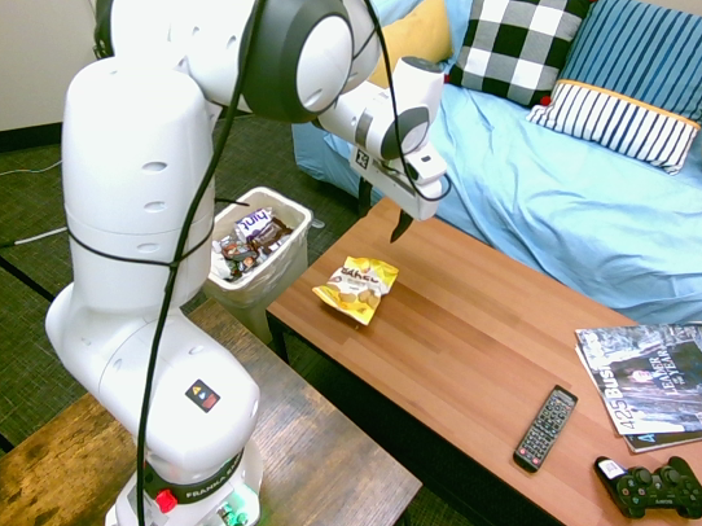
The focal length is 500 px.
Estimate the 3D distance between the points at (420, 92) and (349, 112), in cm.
11.1
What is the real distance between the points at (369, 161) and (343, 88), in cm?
38.3
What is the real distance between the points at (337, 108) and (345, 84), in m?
0.210
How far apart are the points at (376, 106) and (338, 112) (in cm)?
5.9
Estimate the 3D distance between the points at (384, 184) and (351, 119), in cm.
20.6
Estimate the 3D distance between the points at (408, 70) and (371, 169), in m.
0.227
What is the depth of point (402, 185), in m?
0.883
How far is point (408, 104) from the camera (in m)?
0.732
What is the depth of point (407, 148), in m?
0.754
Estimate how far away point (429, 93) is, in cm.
76.3
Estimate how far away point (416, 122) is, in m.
0.729
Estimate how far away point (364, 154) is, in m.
0.936
